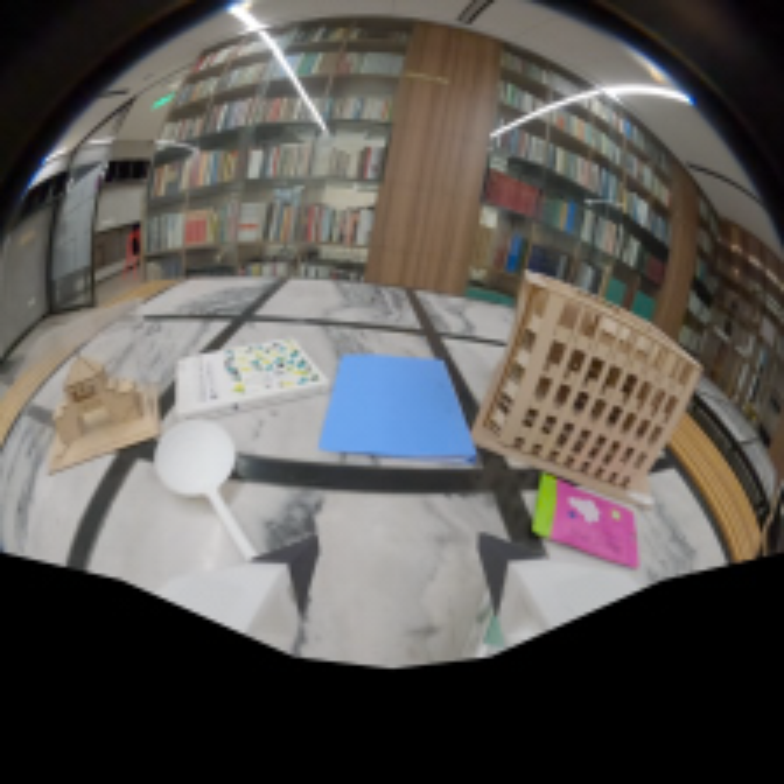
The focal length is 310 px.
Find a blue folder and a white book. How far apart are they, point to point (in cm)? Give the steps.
Blue folder: pixel (386, 407), depth: about 53.9 cm
White book: pixel (274, 372), depth: about 55.7 cm
Offset in the image plane: about 22.5 cm
Depth offset = 55.7 - 53.9 = 1.8 cm
Total distance = sqrt(offset in the image plane^2 + depth offset^2) = sqrt(22.5^2 + 1.8^2) = 22.6 cm
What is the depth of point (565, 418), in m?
0.42
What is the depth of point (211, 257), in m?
1.98
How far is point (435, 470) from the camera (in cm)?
43.2
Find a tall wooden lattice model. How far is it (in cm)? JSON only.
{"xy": [586, 390], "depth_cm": 38.7}
